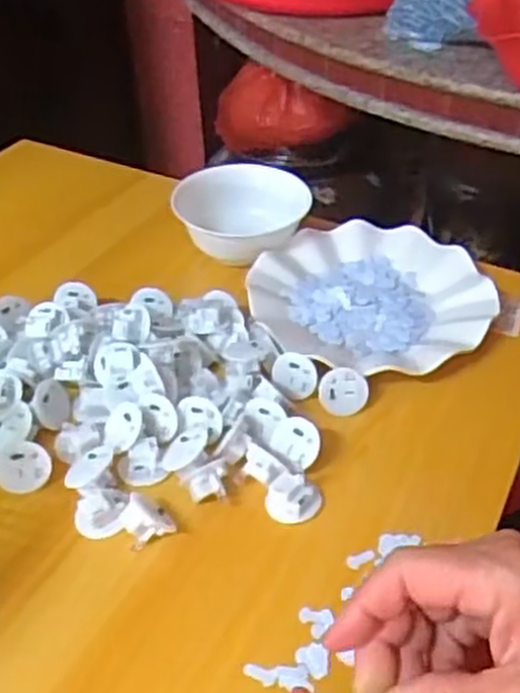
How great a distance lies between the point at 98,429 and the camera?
53.5 centimetres

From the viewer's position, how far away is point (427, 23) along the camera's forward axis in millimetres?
808

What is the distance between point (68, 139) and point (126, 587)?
1005 mm

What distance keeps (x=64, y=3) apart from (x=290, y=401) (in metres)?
0.82

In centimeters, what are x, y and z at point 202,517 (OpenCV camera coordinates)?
(-3.3, 10.0, 48.6)

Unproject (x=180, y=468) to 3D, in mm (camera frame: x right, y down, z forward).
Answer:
(-47, 73, 496)

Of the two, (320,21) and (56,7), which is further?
(56,7)

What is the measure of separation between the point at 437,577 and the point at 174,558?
200 millimetres

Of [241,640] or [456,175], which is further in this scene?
[456,175]

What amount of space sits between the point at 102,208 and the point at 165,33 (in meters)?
0.55

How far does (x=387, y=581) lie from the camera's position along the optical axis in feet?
1.04

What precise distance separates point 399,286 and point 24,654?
374mm

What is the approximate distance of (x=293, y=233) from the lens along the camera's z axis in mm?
653

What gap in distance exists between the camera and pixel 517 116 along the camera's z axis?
0.75 metres

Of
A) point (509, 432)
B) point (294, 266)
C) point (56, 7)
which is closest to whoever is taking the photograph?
point (509, 432)

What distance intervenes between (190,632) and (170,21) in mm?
971

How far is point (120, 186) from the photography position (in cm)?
78.5

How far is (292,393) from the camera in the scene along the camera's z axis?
55.3 cm

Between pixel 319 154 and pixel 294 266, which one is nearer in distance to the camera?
pixel 294 266

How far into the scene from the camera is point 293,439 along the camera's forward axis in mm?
503

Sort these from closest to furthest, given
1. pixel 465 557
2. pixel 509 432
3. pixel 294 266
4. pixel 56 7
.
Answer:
pixel 465 557 < pixel 509 432 < pixel 294 266 < pixel 56 7

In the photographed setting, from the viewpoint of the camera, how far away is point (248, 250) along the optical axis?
653 mm

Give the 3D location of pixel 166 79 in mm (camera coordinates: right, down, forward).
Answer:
(-147, -421, 1241)
